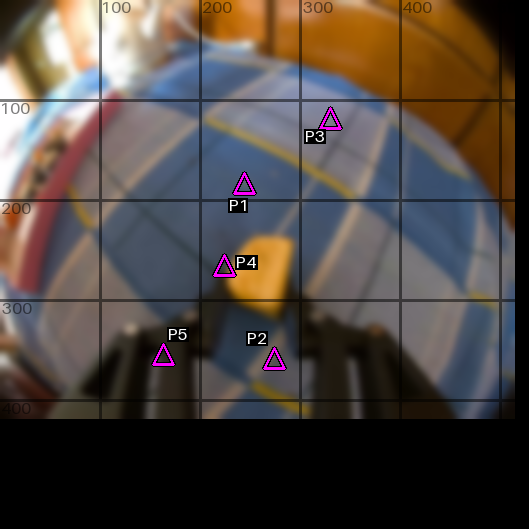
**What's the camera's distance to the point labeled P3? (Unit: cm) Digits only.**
18.2

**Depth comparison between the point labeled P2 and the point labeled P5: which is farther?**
point labeled P2

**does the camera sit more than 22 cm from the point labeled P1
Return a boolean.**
false

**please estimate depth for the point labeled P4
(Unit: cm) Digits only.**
12.7

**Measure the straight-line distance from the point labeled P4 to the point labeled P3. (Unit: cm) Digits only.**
18.5

